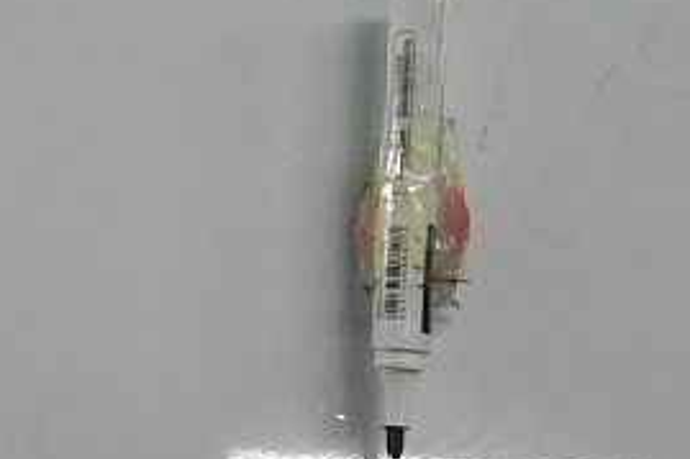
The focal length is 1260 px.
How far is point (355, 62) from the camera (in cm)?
35.6
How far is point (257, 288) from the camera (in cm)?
33.7
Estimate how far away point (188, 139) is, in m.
0.35
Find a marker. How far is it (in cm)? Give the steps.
Location: (411, 178)
Edges: (378, 192), (442, 197)
Apparent span = sqrt((442 - 378)**2 + (197 - 192)**2) = 64 px
True span ~ 1.6 cm
Distance = focal length * true span / apparent span = 1260 * 1.6 / 64 = 31.5 cm
